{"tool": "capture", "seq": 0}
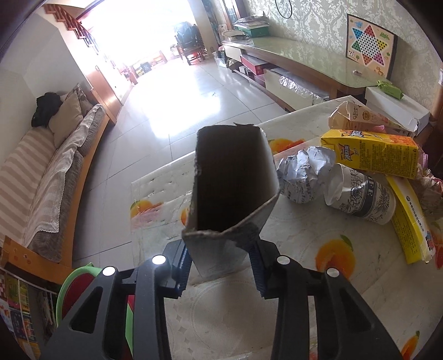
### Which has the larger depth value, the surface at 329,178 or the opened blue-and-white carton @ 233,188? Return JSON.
{"result": "surface at 329,178"}

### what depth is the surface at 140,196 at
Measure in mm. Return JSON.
{"result_mm": 270}

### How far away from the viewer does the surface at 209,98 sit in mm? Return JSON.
{"result_mm": 1331}

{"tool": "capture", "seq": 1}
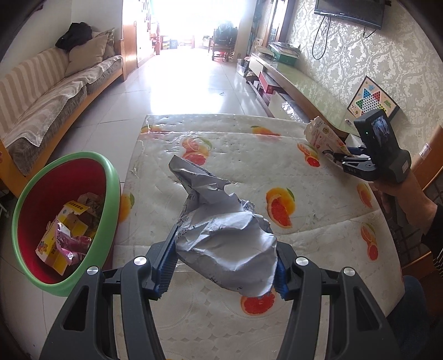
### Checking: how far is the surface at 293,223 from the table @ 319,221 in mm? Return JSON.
{"result_mm": 50}

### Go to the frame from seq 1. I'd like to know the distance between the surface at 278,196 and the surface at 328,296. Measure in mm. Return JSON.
{"result_mm": 175}

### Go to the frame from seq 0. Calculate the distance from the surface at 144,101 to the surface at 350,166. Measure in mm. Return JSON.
{"result_mm": 2285}

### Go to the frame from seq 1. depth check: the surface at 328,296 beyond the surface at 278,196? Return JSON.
{"result": false}

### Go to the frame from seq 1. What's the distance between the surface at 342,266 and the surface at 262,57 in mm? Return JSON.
{"result_mm": 1780}

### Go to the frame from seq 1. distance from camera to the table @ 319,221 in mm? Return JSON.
{"result_mm": 236}

